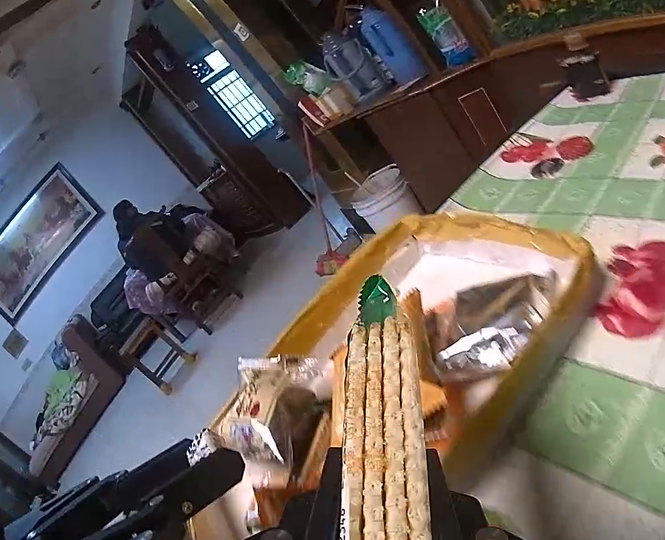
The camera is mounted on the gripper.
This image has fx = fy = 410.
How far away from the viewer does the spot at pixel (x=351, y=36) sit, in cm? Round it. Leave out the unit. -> 155
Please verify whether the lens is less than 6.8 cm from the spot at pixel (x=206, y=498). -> Nope
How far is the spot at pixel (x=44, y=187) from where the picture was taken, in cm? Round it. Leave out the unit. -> 418
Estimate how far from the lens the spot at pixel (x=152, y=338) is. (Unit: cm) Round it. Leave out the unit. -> 391
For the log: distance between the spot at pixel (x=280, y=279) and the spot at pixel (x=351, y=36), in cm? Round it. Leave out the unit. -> 183
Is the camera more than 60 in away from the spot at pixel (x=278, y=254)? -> Yep
